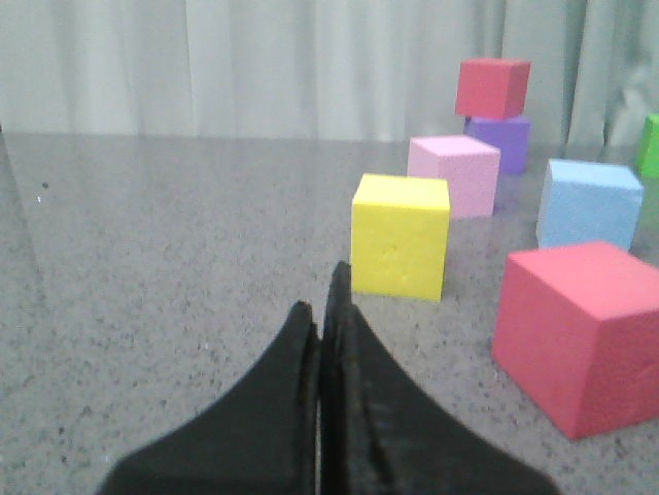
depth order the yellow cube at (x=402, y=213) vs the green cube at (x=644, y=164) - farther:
the green cube
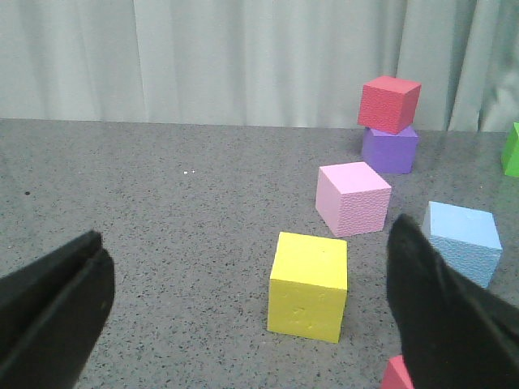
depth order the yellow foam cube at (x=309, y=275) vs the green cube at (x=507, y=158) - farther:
the green cube
